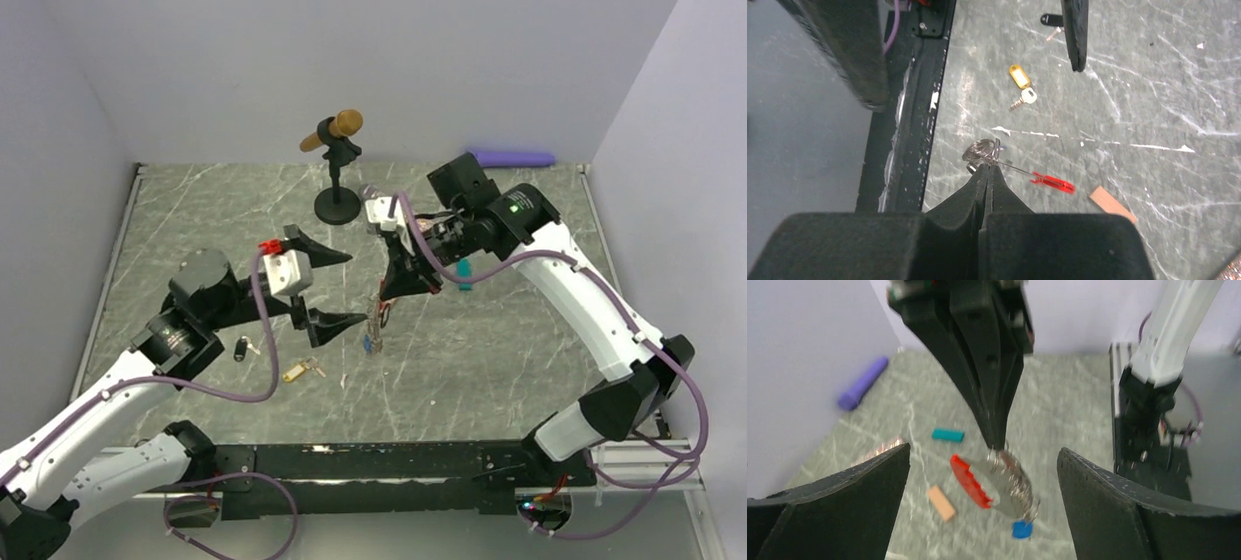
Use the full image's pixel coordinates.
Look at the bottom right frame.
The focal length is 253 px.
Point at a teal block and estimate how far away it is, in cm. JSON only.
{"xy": [948, 435], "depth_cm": 58.3}
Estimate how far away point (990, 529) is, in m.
0.44
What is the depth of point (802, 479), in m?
0.58
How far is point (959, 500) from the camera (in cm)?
48.8
